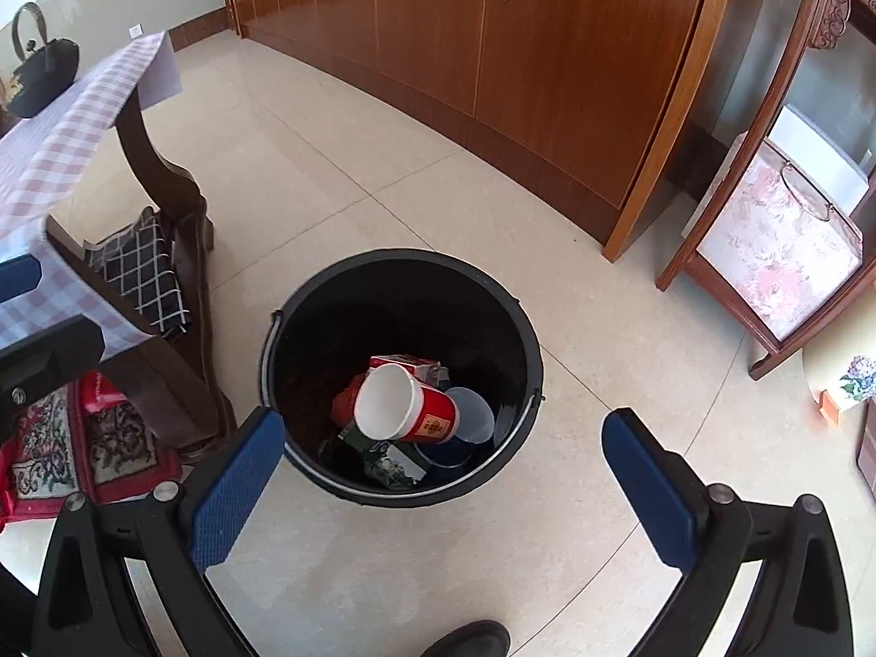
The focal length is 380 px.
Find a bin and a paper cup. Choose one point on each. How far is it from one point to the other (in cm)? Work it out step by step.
Bin: pixel (425, 304), depth ≈ 42.3 cm
Paper cup: pixel (395, 407), depth ≈ 31.3 cm
Difference in the image plane ≈ 8.9 cm
Depth difference = 42.3 − 31.3 = 11.0 cm
Distance = √(difference in the image plane² + depth difference²) = √(8.9² + 11.0²) = 14.1 cm
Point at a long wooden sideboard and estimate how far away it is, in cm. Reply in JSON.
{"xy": [553, 22], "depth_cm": 48.6}
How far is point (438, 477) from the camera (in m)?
0.373
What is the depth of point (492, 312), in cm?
36.8
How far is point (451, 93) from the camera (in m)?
0.782
